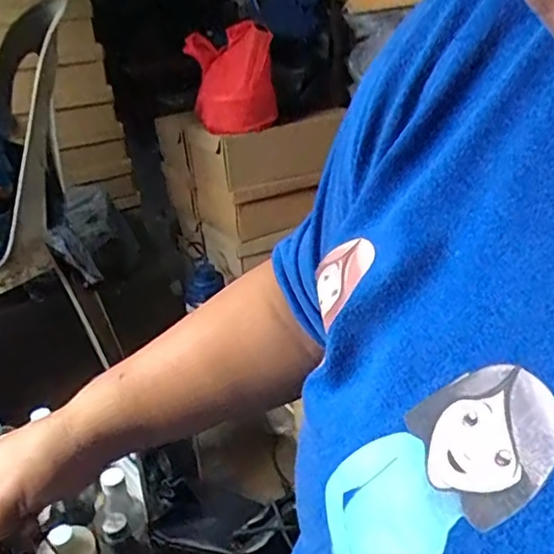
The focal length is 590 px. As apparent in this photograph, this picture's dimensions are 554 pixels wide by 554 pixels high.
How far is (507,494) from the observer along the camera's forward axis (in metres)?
0.16

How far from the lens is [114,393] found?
1.315 feet

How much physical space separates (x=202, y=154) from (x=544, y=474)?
1036 millimetres

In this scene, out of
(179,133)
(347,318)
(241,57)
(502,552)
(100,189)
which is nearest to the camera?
(502,552)

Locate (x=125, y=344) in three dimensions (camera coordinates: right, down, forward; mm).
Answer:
(-421, 186, 1636)

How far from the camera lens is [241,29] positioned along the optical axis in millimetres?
1042

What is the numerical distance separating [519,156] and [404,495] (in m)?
0.11

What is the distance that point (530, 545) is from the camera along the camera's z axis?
0.505ft

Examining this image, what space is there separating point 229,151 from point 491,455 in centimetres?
94.3

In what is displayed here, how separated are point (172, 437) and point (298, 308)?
0.13 metres

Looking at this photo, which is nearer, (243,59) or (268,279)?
(268,279)

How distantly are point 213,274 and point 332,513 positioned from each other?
0.90 m

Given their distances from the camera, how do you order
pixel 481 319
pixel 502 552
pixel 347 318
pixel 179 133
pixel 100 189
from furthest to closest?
pixel 100 189 > pixel 179 133 > pixel 347 318 > pixel 481 319 > pixel 502 552

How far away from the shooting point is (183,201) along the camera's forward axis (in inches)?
50.00

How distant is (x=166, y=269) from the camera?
1668 mm

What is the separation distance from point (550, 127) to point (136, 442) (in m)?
0.34

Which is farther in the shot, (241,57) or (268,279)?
(241,57)

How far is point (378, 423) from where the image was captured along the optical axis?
19.5 cm

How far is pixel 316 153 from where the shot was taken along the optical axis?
123.2 centimetres

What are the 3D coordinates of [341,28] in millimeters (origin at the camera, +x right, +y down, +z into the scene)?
(133, -511, 1212)

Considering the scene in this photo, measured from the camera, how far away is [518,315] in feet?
0.60

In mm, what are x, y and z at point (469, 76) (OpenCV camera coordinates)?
(67, -70, 206)

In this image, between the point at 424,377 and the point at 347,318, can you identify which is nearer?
the point at 424,377
